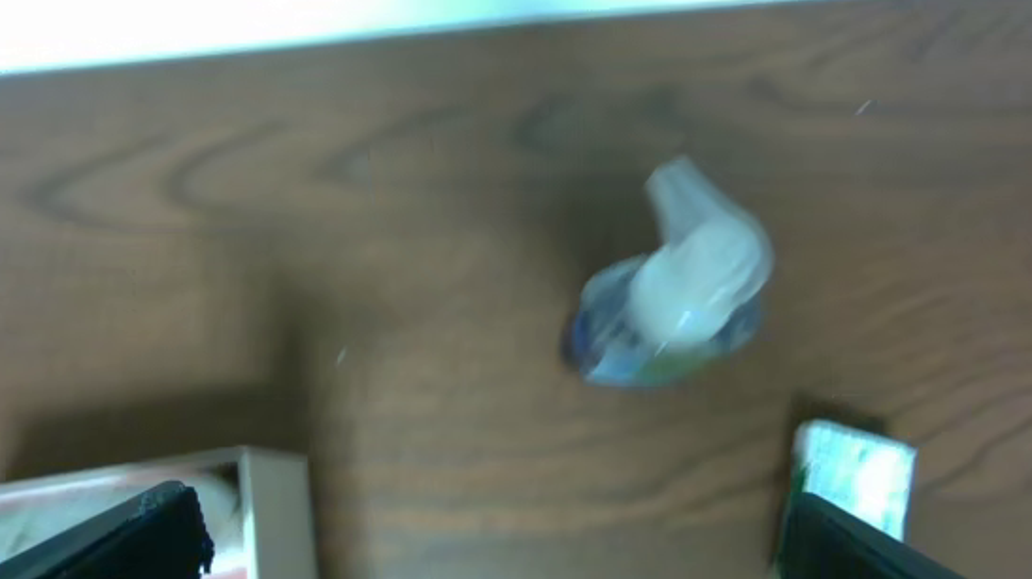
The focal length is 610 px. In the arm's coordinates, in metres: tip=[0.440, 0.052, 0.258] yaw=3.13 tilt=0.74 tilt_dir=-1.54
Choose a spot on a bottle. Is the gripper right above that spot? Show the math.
Bottle: at (670, 310)
Where the gripper would land: (501, 519)
Offset right in the picture ≈ 0.070 m
Offset up in the picture ≈ 0.083 m
Picture right, in the arm's axes = (cos(yaw), sin(yaw)) = (cos(3.13), sin(3.13)) = (-1.000, 0.012)
Picture up, in the arm's axes = (-sin(yaw), cos(yaw)) = (-0.012, -1.000)
Move = offset right · picture right + offset up · picture up = 0.070 · (-1.000, 0.012) + 0.083 · (-0.012, -1.000) = (-0.071, -0.082) m
New position = tip + move = (0.440, 0.052) + (-0.071, -0.082) = (0.369, -0.030) m
Distance to move = √((-0.071)² + (-0.082)²) = 0.108 m
Lined up (within 0.02 m)? 0.108 ≥ 0.02, so no
